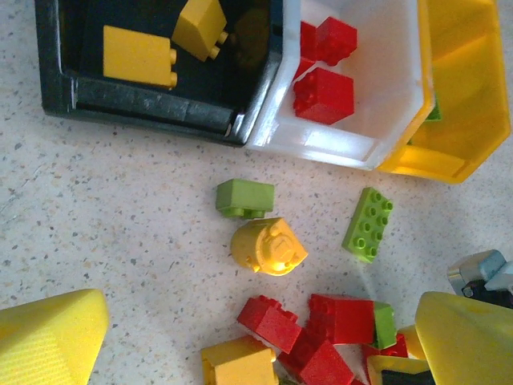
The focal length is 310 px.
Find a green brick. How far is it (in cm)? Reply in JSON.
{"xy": [385, 338], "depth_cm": 24.5}
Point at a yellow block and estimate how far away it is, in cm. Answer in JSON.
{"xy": [136, 56], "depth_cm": 18.7}
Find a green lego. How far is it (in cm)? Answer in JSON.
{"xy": [364, 236], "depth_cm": 27.8}
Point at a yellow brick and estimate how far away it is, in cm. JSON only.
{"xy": [202, 20], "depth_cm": 21.2}
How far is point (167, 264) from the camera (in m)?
0.211
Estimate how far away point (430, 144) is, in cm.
34.5
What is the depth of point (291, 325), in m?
0.210
